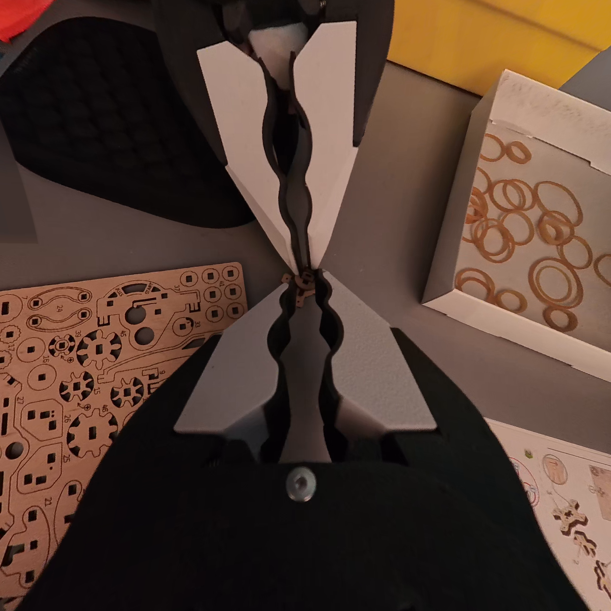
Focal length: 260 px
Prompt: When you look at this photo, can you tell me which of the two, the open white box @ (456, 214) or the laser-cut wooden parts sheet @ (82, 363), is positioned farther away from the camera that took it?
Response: open white box

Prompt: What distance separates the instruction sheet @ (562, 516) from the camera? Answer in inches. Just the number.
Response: 5.6

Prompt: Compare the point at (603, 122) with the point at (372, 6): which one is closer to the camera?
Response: point at (372, 6)

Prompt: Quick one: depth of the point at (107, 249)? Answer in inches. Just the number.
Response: 6.2

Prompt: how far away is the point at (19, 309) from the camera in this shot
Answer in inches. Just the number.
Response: 5.6

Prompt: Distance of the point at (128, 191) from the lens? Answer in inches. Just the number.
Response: 6.1

